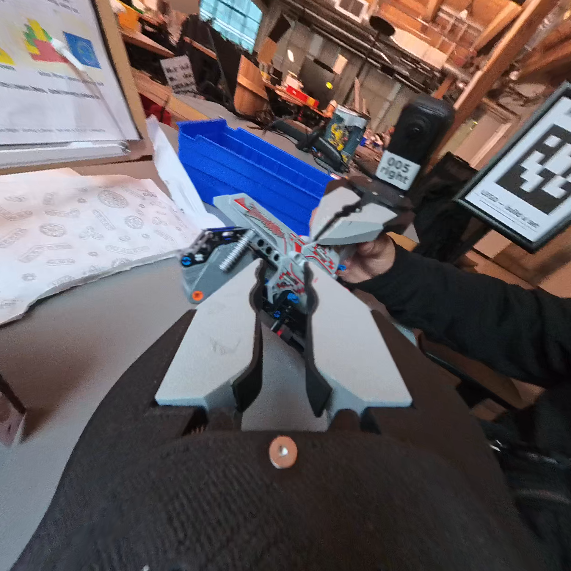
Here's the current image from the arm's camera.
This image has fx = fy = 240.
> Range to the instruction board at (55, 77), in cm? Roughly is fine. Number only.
23
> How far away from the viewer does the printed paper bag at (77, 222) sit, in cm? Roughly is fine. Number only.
25
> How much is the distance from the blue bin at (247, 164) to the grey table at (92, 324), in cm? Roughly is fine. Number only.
30
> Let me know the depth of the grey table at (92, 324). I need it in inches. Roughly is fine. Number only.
8
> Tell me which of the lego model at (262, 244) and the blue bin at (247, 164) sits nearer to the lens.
lego model
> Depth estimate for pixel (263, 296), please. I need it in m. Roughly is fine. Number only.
0.16
